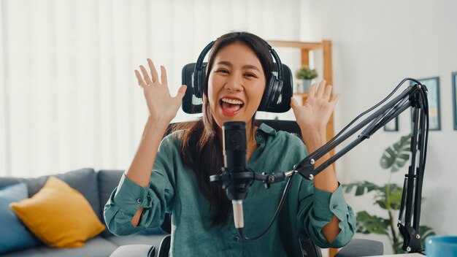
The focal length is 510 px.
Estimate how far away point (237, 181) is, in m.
0.849
